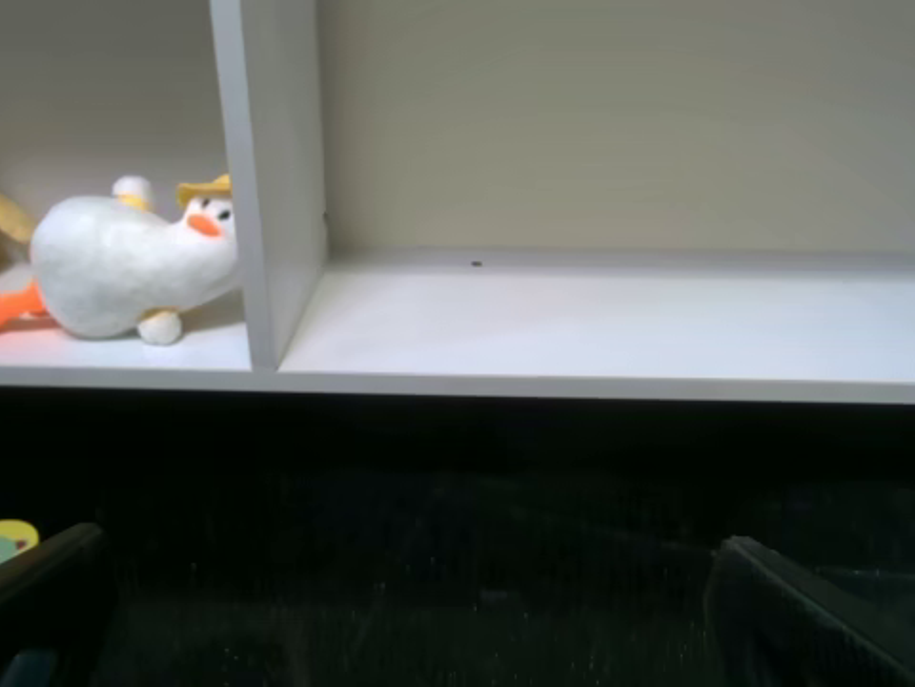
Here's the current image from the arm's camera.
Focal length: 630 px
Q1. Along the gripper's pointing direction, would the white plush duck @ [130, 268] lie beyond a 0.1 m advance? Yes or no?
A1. yes

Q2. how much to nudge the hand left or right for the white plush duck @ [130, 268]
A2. 5.8 in to the left

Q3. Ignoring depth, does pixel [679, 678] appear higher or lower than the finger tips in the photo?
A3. lower

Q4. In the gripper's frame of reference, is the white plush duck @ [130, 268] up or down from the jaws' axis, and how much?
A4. 1.5 in down

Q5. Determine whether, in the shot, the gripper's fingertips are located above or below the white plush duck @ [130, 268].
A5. below

